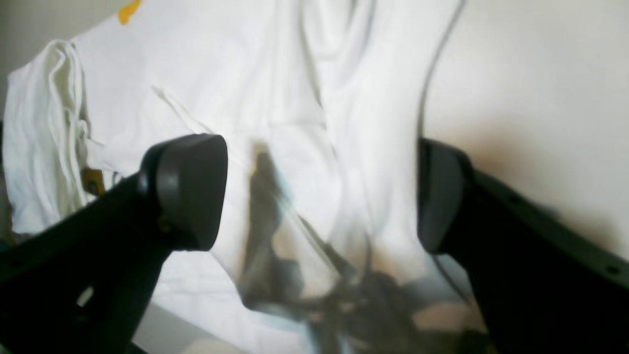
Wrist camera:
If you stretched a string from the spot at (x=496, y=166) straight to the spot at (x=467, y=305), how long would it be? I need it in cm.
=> 5.8 centimeters
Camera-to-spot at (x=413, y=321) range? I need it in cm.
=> 12.1 centimeters
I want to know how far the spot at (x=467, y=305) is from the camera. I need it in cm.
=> 11.1 centimeters
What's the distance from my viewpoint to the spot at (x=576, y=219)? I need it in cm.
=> 9.1 centimeters
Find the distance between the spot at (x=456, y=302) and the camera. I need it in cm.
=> 11.3 centimeters
